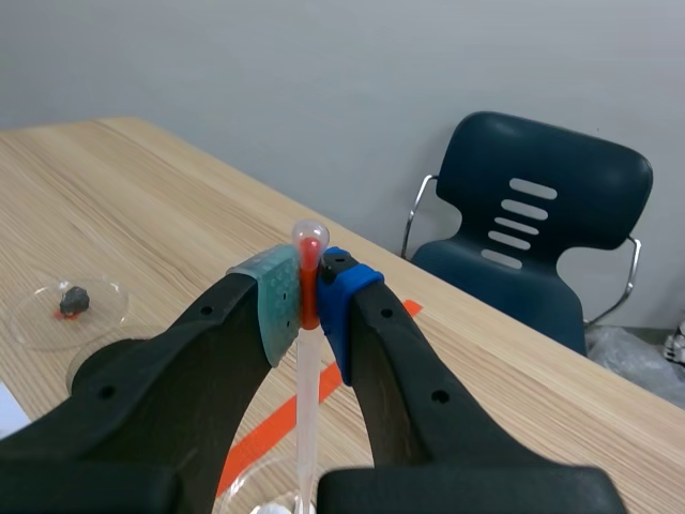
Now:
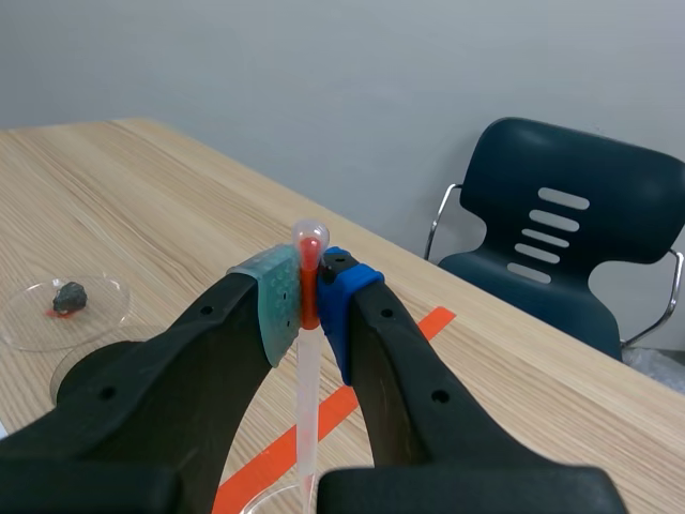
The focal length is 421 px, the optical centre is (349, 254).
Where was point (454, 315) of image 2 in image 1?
[421, 307]
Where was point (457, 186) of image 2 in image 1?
[433, 177]
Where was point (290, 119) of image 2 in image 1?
[271, 112]
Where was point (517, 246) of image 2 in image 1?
[490, 234]
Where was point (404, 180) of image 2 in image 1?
[383, 171]
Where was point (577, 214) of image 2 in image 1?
[546, 204]
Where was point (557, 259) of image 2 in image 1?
[527, 246]
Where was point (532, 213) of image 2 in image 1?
[504, 203]
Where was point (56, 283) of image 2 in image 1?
[61, 287]
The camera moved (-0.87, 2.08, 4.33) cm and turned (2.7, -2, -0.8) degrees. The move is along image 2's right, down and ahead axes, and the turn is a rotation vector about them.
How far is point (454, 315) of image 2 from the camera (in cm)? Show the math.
Same point in image 1: (421, 307)
Lens distortion: small
With the camera's turn undone = (421, 307) rotated by (-2.7, 2, 0.8) degrees = (436, 329)
Shift in x = 436 - 454 = -18 px
Pixels from centre = 436 - 349 = 87 px
Depth = (focal length * move right - pixels from centre * move ahead) / shift = (421 * (-0.87) - 87 * 4.33) / (-18) = (-366.27 - 376.71) / (-18) = -742.98 / (-18) = 41.3 cm
